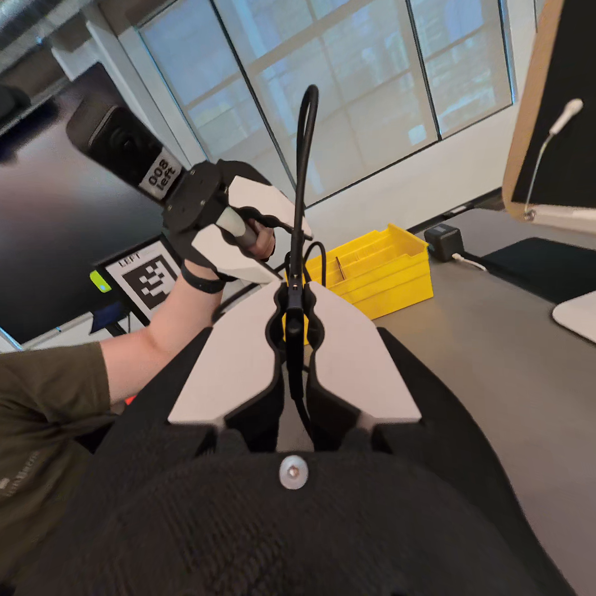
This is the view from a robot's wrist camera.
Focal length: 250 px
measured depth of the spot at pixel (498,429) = 23.3 cm.
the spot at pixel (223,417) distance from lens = 6.4 cm.
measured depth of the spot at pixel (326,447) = 28.7 cm.
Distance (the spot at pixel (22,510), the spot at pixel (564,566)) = 50.2 cm.
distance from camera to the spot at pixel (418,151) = 261.4 cm.
